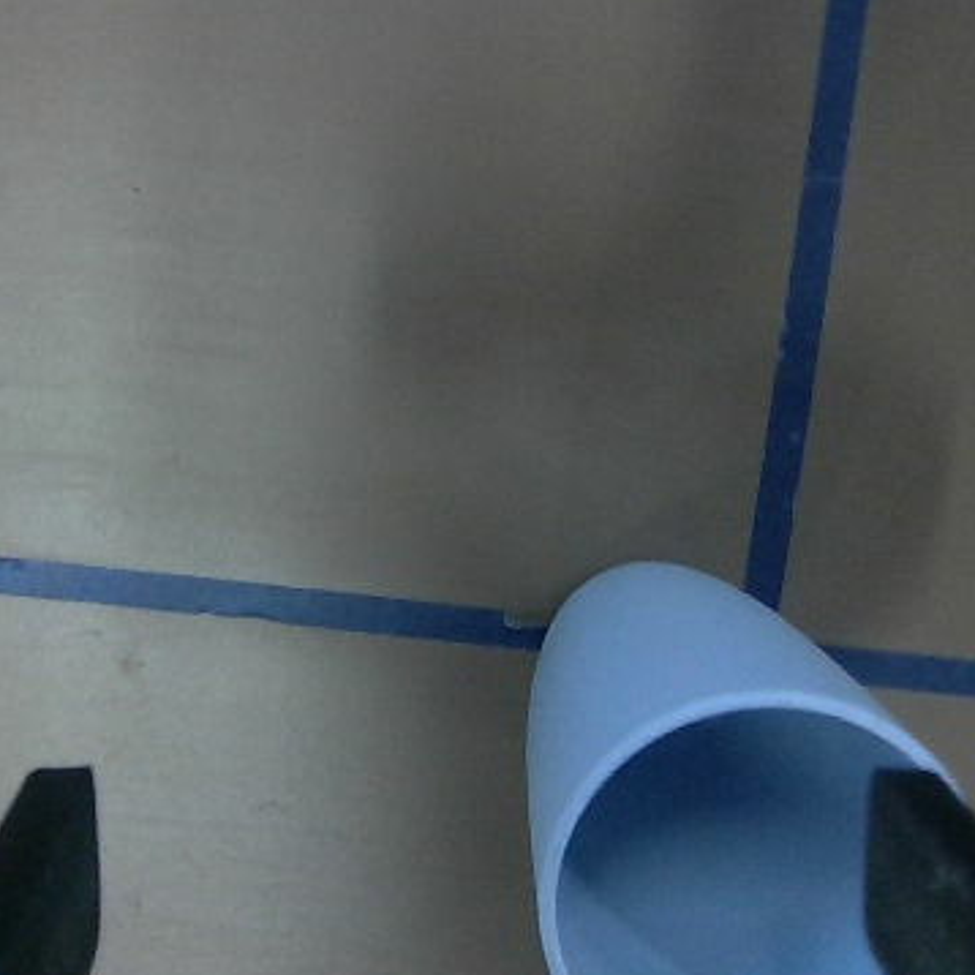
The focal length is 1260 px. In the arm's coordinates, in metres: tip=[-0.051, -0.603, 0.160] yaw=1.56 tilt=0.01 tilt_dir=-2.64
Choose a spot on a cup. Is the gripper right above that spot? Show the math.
Cup: at (733, 864)
Spot straight below the gripper: (431, 504)
Offset right in the image: about 0.067 m
Offset up in the image: about -0.076 m
Image right, in the arm's axes = (cos(yaw), sin(yaw)) = (cos(1.56), sin(1.56)) = (0.011, 1.000)
Image up, in the arm's axes = (-sin(yaw), cos(yaw)) = (-1.000, 0.011)
Move = offset right * image right + offset up * image up = 0.067 * (0.011, 1.000) + (-0.076) * (-1.000, 0.011) = (0.077, 0.066) m
Goal = tip + move = (-0.051, -0.603) + (0.077, 0.066) = (0.026, -0.537) m
Distance to move = sqrt(0.077^2 + 0.066^2) = 0.101 m
Lined up (within 0.02 m)? 0.101 >= 0.02, so no
